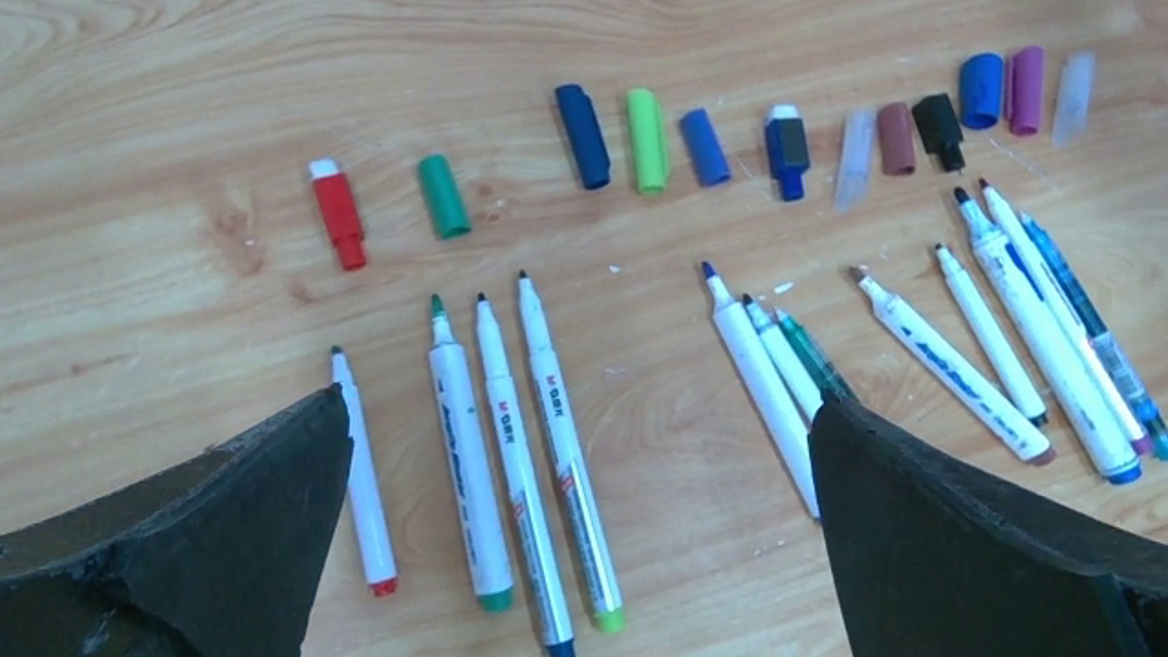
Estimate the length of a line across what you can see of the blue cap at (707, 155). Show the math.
Physical size ≈ 3.2 cm
Opposite edges: (692, 111), (717, 183)
Size in the image = √((717 − 692)² + (183 − 111)²) = 76 px
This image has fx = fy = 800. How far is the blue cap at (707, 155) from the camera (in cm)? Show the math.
Depth = focal length × physical size / size in the image = 800 × 3.2 / 76 = 33.7 cm
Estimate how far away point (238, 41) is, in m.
0.300
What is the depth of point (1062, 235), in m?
0.354
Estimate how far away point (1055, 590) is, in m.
0.073
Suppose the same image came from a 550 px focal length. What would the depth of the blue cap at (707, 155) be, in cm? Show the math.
Depth = focal length × physical size / size in the image = 550 × 3.2 / 76 = 23.2 cm
